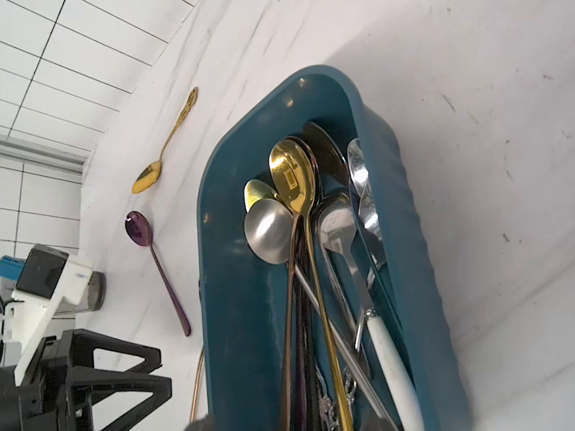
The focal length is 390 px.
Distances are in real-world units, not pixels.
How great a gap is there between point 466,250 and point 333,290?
0.10m

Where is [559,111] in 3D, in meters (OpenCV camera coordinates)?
(0.138, -0.049, 0.198)

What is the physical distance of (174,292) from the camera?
46.2 centimetres

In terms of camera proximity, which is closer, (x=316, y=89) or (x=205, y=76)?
(x=316, y=89)

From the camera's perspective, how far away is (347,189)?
0.28 m

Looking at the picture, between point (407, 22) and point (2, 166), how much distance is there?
812 mm

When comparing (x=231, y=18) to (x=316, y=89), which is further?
(x=231, y=18)

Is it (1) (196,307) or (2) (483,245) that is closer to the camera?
(2) (483,245)

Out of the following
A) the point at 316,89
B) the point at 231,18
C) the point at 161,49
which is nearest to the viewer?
the point at 316,89

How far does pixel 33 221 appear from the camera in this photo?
76.7 cm

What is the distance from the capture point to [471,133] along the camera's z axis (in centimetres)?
22.9

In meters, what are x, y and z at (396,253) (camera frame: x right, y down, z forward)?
(0.052, 0.017, 0.185)

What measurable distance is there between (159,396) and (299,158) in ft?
0.67

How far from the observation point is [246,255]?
0.33 meters

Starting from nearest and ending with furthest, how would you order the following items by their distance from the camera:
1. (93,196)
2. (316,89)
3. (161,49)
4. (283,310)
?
(316,89) < (283,310) < (161,49) < (93,196)

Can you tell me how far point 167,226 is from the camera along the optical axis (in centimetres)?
50.0

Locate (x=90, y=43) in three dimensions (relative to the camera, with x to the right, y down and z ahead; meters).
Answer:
(-0.300, -0.244, 0.593)

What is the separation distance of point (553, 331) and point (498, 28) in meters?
0.16

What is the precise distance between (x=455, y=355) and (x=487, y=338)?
0.02m

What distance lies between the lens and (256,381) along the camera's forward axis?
0.953 feet

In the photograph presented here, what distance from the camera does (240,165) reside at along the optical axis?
321 millimetres

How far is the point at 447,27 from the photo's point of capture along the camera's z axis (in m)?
0.25

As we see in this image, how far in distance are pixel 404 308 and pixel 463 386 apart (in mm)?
74
